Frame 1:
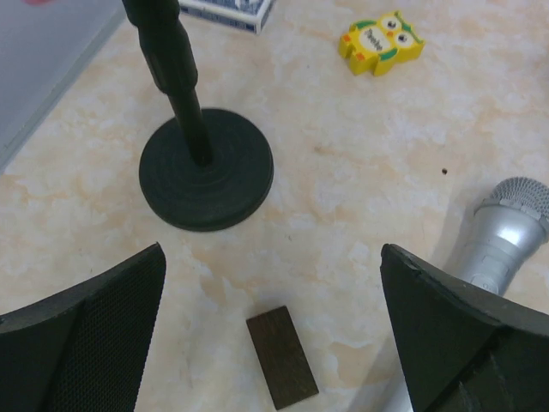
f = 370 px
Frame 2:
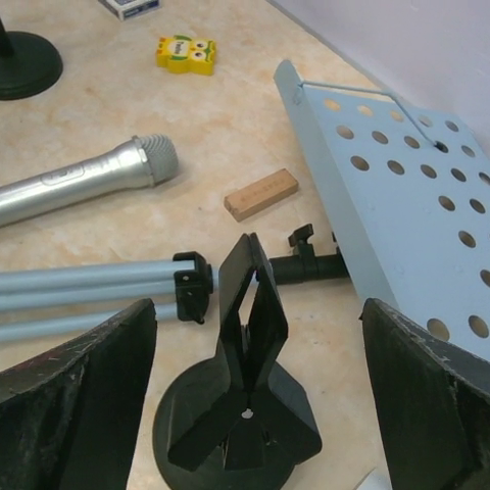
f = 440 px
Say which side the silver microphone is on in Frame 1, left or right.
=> right
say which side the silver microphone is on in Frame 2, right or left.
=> left
